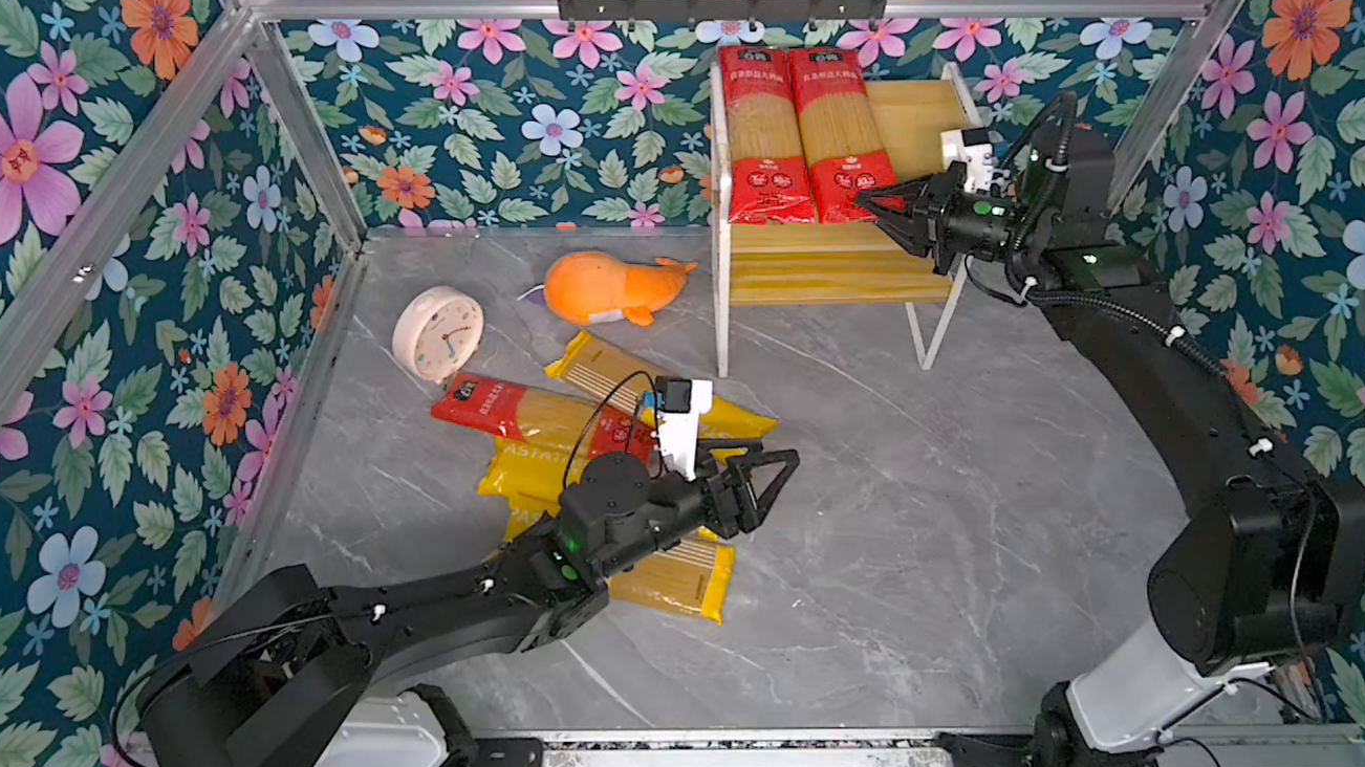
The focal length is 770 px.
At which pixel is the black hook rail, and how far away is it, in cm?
(630, 9), 93.5 cm
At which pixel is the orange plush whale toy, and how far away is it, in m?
(590, 286), 1.070 m
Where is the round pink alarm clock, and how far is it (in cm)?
(438, 330), 100.8 cm
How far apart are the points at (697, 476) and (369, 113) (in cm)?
75.4
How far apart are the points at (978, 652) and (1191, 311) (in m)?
0.551
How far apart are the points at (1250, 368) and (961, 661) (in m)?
0.504
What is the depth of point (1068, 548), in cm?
90.9
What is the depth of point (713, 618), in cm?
84.6
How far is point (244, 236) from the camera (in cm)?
100.0
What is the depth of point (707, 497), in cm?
68.8
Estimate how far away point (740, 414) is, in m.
1.007
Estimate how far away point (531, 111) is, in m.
1.101
